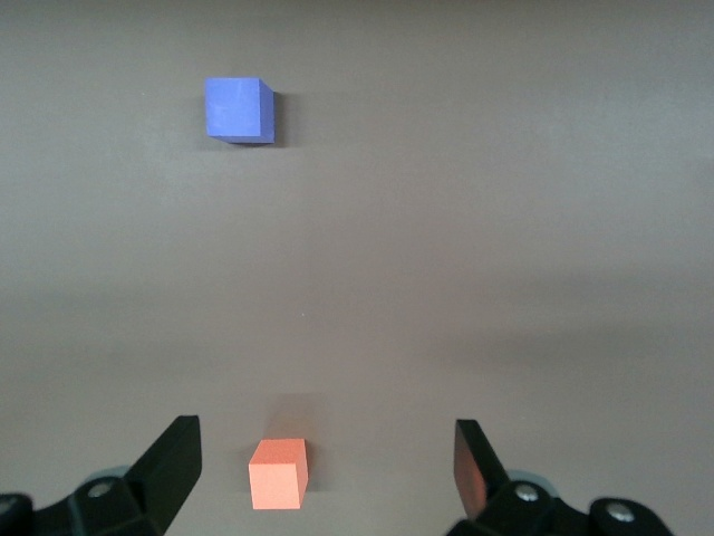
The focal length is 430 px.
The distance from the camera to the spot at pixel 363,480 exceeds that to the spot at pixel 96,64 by 0.08 meters.
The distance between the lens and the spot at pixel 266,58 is 0.51 meters.
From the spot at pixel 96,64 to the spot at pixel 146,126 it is 0.09 meters.
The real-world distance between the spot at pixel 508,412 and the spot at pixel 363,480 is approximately 0.22 meters.
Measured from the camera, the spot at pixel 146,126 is 0.53 meters away.
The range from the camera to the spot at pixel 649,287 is 0.53 meters.
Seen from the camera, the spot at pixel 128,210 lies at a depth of 0.55 meters.
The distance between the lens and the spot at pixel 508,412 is 0.57 meters.
